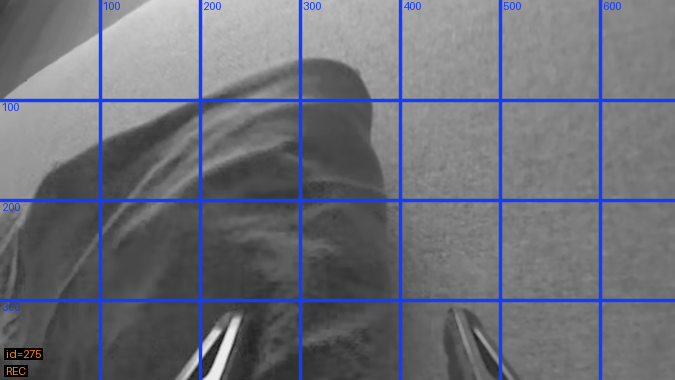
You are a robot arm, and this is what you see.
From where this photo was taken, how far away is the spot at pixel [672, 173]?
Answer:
0.098 metres.
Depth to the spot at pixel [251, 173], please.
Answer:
0.124 metres.
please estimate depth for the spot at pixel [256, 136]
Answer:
0.129 metres.
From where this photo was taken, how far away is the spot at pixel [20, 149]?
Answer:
0.319 metres.
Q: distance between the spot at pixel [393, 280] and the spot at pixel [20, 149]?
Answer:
0.301 metres.
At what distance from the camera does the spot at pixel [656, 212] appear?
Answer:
0.095 metres.
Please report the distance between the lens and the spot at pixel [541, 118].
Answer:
0.120 metres.
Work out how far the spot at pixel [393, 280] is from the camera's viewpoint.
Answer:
0.119 metres.
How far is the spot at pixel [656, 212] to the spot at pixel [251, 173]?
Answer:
0.090 metres.
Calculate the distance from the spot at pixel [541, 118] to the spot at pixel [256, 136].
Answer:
0.071 metres.
